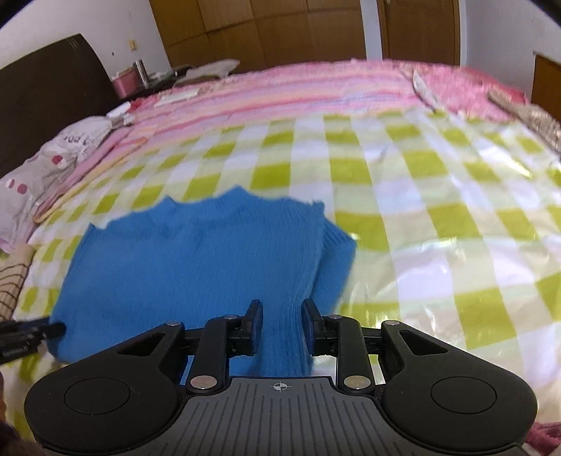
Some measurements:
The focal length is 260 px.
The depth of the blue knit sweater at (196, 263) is 10 inches.
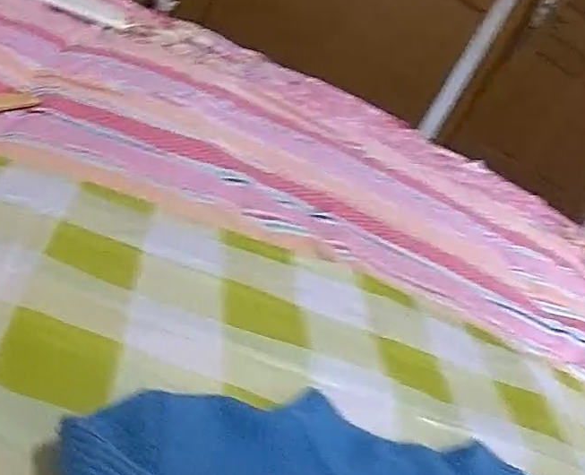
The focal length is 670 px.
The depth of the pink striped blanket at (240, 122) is 30 inches.
